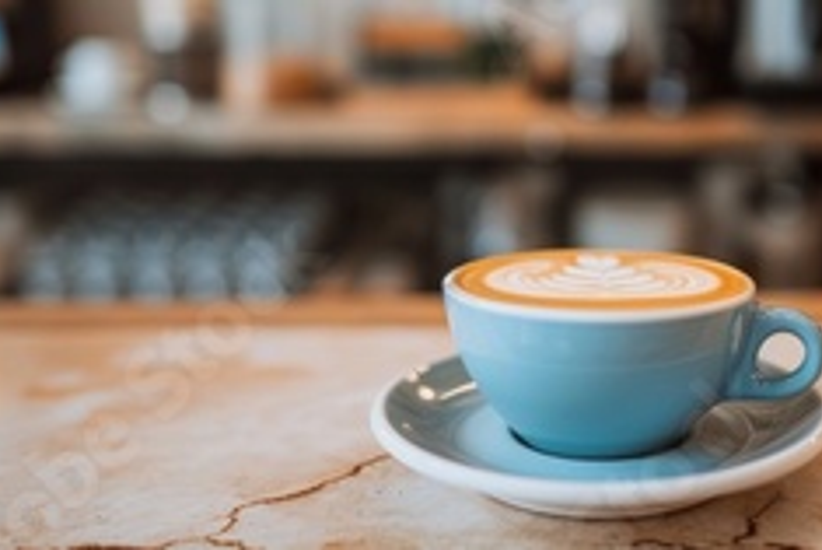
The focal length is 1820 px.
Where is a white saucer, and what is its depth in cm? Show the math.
Position in the image: (592, 485)
Opposite edges: (376, 439), (809, 460)
Size in pixels = √((809 − 376)² + (460 − 439)²) = 434 px
Real size ≈ 16.6 cm
Depth = focal length × real size / size in pixels = 1820 × 16.6 / 434 = 69.6 cm
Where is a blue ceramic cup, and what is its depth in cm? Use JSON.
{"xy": [617, 345], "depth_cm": 66.0}
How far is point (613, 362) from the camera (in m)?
0.664
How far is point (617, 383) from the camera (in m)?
0.669
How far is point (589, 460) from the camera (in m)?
0.697
